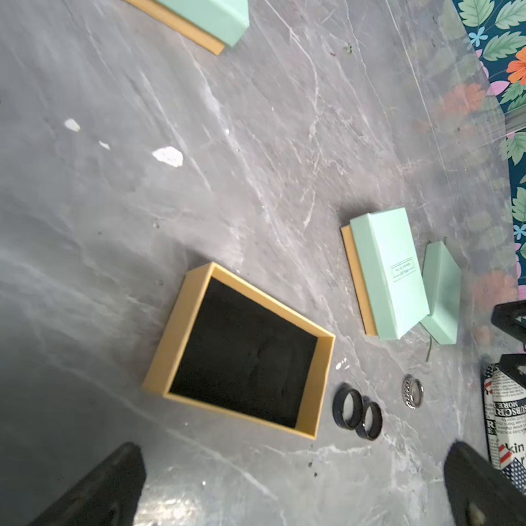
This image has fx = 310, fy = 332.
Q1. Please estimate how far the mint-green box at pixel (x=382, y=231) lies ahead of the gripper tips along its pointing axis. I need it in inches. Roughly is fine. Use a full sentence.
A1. Along the tool axis, the mint-green box at pixel (x=382, y=231) sits beyond the tool tip by 5in.

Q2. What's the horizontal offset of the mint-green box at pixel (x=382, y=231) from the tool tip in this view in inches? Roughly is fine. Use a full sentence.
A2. The left/right gap between the gripper fingers and the mint-green box at pixel (x=382, y=231) measures 2in to the right.

